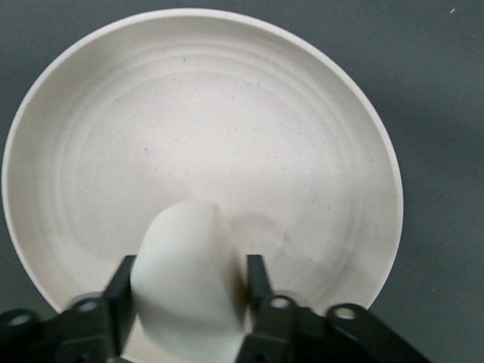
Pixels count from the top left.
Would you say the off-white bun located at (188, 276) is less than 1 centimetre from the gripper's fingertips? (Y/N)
N.

